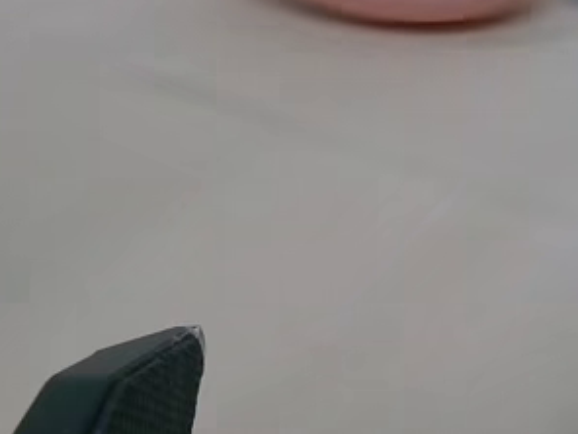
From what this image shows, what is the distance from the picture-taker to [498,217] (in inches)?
10.07

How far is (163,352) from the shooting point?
0.091 meters

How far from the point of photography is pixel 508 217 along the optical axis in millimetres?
256

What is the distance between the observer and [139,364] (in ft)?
0.275

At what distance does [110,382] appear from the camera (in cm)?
7.7

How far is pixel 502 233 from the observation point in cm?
24.8

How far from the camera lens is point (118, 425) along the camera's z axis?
0.244 feet
